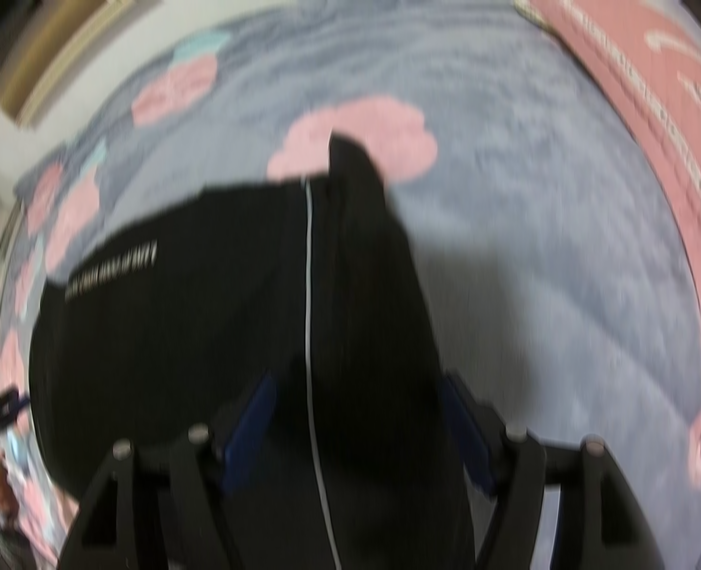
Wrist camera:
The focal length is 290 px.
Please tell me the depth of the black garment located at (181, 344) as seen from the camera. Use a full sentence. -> The black garment located at (181, 344) appears at a camera distance of 178 millimeters.
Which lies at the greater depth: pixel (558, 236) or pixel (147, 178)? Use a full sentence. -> Out of pixel (558, 236) and pixel (147, 178), the one further from the camera is pixel (147, 178).
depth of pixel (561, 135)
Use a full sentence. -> Along the camera's viewing axis, pixel (561, 135) is 214 millimeters out.
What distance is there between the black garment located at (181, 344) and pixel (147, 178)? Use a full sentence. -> The 3D distance between the black garment located at (181, 344) and pixel (147, 178) comes to 307 millimeters.
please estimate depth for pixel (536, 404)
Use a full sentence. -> The distance from the camera to pixel (536, 404) is 162 millimeters.
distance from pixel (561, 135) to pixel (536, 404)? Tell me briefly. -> Straight-line distance, pixel (561, 135) to pixel (536, 404): 261 millimeters.
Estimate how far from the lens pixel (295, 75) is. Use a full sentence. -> In camera coordinates, pixel (295, 75) has a depth of 314 millimeters.
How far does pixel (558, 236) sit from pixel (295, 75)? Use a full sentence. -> The segment joining pixel (295, 75) and pixel (558, 236) has a length of 363 millimeters.
